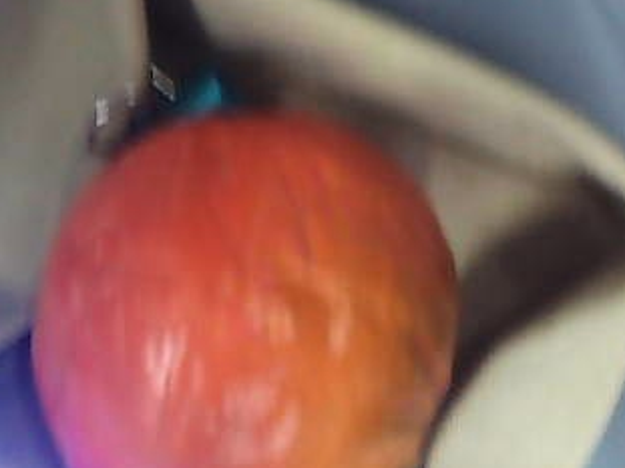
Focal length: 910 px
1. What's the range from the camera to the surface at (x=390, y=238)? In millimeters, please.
About 155 millimeters
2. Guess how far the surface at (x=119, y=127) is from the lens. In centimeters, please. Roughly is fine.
About 17 centimeters
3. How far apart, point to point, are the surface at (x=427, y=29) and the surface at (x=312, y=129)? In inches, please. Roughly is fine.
About 2 inches
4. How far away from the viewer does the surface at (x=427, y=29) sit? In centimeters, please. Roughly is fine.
About 20 centimeters
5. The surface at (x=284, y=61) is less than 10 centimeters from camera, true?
No
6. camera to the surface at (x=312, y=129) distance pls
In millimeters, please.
About 162 millimeters
